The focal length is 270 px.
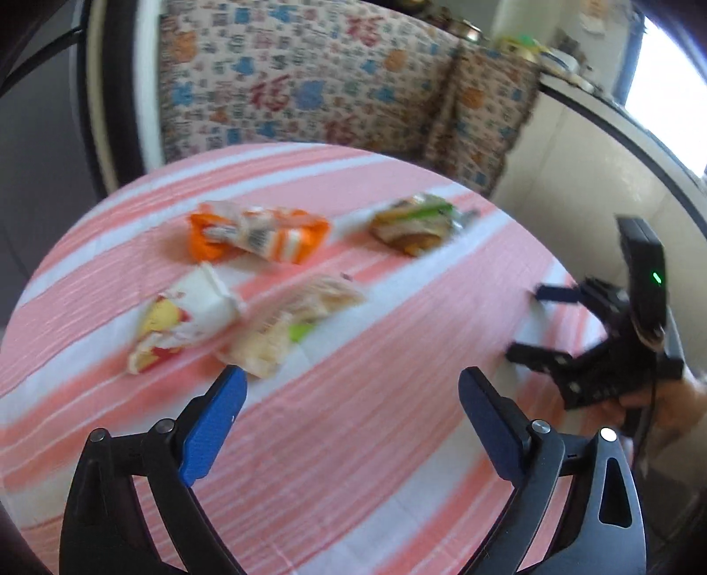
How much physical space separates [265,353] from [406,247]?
169 millimetres

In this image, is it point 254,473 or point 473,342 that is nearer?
point 254,473

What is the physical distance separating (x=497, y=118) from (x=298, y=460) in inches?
41.69

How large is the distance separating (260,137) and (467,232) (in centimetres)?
69.2

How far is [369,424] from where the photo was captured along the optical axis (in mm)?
161

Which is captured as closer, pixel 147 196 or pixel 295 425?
pixel 295 425

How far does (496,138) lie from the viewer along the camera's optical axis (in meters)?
0.75

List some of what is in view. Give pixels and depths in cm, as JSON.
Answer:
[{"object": "beige wrapper", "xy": [290, 330], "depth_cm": 17.5}]

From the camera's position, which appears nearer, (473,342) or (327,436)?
(327,436)

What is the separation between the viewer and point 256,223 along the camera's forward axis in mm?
195

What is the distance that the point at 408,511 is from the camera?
0.13 m

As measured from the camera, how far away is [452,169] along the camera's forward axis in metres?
0.99

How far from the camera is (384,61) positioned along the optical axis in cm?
63.0

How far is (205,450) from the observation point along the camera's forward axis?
0.07 m

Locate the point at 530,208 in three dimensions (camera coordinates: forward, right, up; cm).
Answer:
(77.9, 63.1, 29.4)

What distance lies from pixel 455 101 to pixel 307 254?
3.338 ft

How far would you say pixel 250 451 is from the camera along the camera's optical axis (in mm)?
135

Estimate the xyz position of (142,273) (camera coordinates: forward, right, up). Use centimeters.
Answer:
(19.0, -18.7, 1.7)
